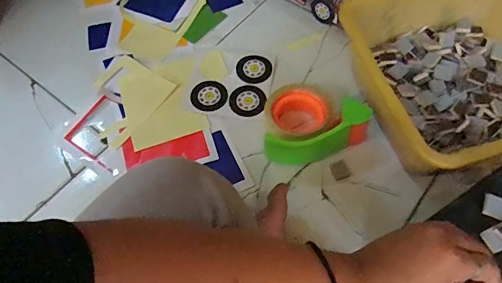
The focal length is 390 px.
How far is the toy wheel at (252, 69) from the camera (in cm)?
64.0
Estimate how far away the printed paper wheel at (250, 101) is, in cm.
61.3
